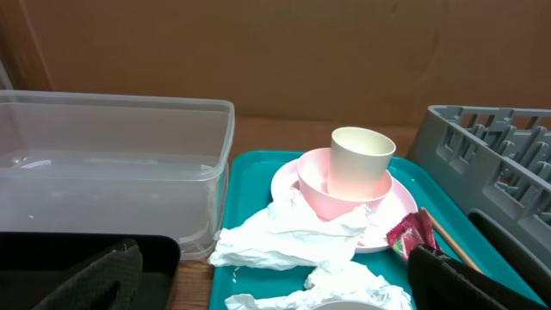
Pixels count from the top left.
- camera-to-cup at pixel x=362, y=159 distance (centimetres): 31.1
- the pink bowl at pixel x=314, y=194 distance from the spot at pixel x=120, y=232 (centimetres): 20.6
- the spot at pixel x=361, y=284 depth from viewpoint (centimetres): 25.9
